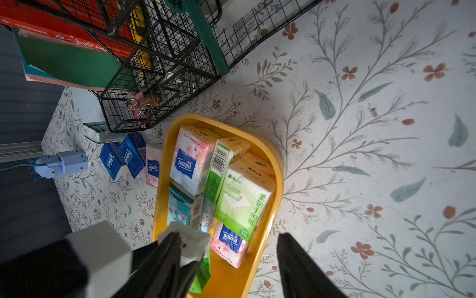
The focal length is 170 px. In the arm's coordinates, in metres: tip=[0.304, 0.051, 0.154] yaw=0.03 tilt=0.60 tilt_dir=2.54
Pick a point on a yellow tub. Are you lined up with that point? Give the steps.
Yellow tub: at (230, 279)
Spot straight below the gripper: (274, 187)
Error right in the image ≈ -0.071 m
Error up in the image ≈ -0.163 m
Image right, in the arm's axes = (cos(yaw), sin(yaw)) = (cos(0.03), sin(0.03)) = (1.000, 0.030)
Image up, in the arm's axes = (-sin(yaw), cos(yaw)) = (-0.030, 1.000)
Move = error right · image right + error up · image up = -0.071 · (1.000, 0.030) + (-0.163) · (-0.030, 1.000) = (-0.066, -0.165) m
New position = tip + move = (0.304, 0.051) + (-0.066, -0.165) = (0.238, -0.114) m
Distance to move = √((-0.066)² + (-0.165)²) = 0.178 m
Lined up (within 0.02 m)? 0.178 ≥ 0.02, so no
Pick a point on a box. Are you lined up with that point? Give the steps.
Box: at (133, 145)
Spot straight below the gripper: (274, 187)
Error right in the image ≈ -0.298 m
Error up in the image ≈ 0.019 m
Image right, in the arm's axes = (cos(yaw), sin(yaw)) = (cos(0.03), sin(0.03)) = (1.000, 0.030)
Image up, in the arm's axes = (-sin(yaw), cos(yaw)) = (-0.030, 1.000)
Move = error right · image right + error up · image up = -0.298 · (1.000, 0.030) + 0.019 · (-0.030, 1.000) = (-0.299, 0.010) m
New position = tip + move = (0.304, 0.051) + (-0.299, 0.010) = (0.005, 0.061) m
Distance to move = √((-0.299)² + 0.010²) = 0.299 m
Lined up (within 0.02 m)? 0.299 ≥ 0.02, so no
